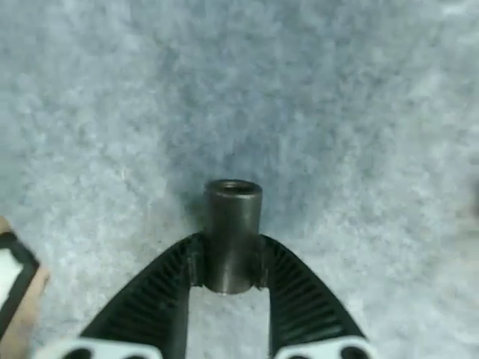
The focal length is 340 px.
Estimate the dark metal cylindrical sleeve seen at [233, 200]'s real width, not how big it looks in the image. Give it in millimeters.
18 millimeters.

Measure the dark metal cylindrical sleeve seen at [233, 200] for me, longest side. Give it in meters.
0.038 meters.

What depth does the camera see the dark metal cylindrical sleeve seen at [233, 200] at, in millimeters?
104 millimeters.

